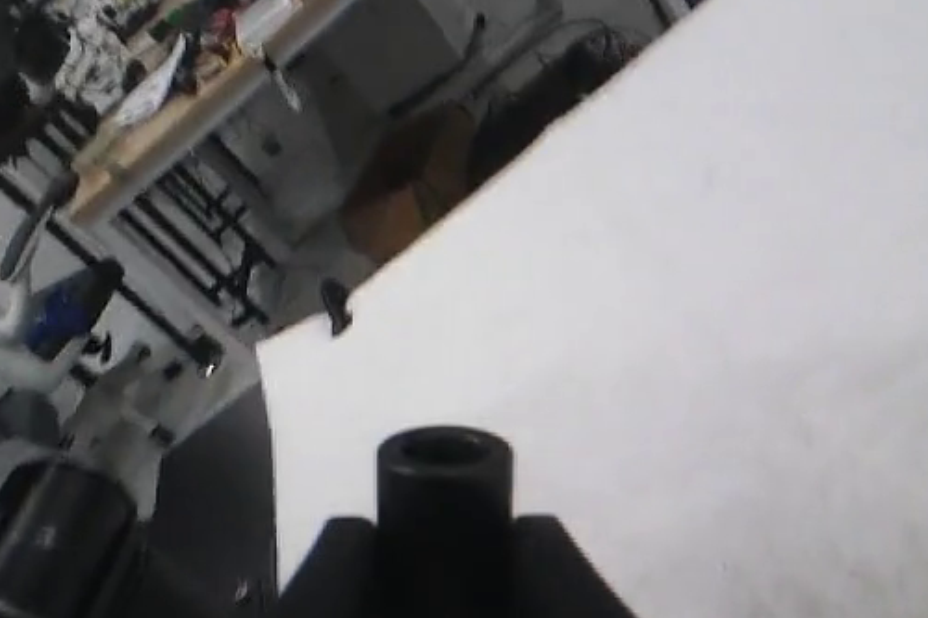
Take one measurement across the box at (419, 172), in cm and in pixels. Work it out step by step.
Physical size ~ 40.4 cm
Opposite edges: (347, 234), (474, 126)
Size in pixels = sqrt((474 - 347)**2 + (234 - 126)**2) = 167 px
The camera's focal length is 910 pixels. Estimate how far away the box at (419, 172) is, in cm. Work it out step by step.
Distance = focal length * physical size / size in pixels = 910 * 40.4 / 167 = 220.1 cm
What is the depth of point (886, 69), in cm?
53.5
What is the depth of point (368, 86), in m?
2.982
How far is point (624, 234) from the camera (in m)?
0.589
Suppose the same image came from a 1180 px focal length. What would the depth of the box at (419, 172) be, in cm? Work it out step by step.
Distance = focal length * physical size / size in pixels = 1180 * 40.4 / 167 = 285.5 cm
